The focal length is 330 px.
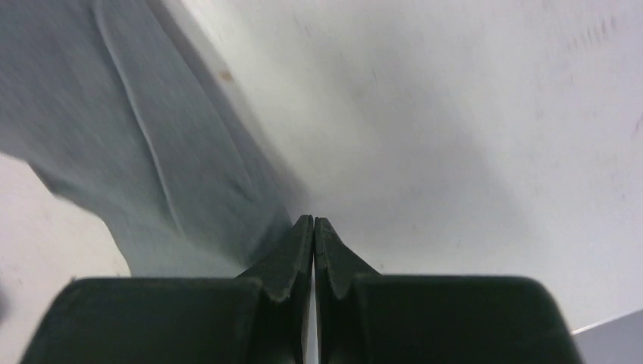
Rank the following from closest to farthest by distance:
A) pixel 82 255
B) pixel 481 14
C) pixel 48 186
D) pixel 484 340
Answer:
pixel 484 340 → pixel 481 14 → pixel 48 186 → pixel 82 255

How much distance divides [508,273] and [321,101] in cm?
16.4

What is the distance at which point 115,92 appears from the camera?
0.400 feet

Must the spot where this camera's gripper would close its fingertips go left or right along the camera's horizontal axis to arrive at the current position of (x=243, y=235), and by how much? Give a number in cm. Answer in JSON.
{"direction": "left", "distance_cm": 3.5}

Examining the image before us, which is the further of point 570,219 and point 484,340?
point 570,219

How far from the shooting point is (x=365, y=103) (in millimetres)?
127

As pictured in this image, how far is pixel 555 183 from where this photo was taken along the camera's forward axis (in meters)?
0.158

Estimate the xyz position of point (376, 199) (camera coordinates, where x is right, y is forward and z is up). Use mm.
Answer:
(27, 157, -9)

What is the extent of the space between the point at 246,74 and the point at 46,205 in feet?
0.366

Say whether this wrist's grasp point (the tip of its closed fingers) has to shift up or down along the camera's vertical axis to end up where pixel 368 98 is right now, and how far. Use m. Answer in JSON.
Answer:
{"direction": "up", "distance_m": 0.050}

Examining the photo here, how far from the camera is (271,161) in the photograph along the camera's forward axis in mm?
140

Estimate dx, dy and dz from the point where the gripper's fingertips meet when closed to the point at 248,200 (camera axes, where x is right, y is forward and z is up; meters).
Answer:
(-0.030, 0.003, 0.009)

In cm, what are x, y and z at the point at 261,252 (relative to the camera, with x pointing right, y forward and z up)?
(-2.9, 16.9, -3.6)

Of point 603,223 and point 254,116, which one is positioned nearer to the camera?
point 254,116

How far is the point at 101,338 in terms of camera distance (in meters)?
0.029

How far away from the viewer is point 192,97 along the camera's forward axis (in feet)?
0.399

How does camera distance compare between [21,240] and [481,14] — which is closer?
[481,14]

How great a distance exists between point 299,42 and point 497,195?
0.119 metres

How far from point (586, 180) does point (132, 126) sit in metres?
0.207

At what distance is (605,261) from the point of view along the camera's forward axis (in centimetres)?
20.0

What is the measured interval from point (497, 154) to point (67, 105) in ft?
0.581

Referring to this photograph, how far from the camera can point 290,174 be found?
5.69 inches

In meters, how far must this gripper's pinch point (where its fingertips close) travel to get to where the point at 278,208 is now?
0.018

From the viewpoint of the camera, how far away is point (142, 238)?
0.163 meters

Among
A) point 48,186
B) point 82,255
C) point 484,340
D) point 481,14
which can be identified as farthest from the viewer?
point 82,255

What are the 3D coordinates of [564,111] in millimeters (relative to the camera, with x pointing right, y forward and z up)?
(101, 134, 29)

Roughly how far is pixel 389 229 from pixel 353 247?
22 mm
